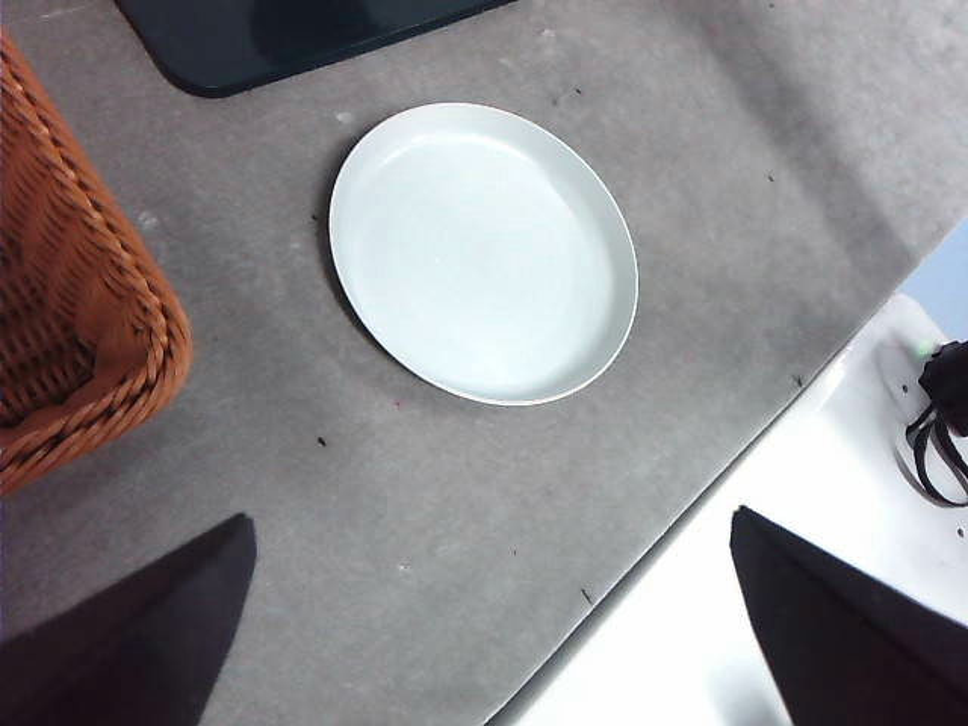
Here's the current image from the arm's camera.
Tell me the width of the plate near 481,242 in the real world.
=> The plate near 481,242: about 0.187 m.
i need the depth for the plate near 481,242
=> That's 0.403 m.
Find the depth of the wicker basket near 96,341.
=> It's 0.292 m away.
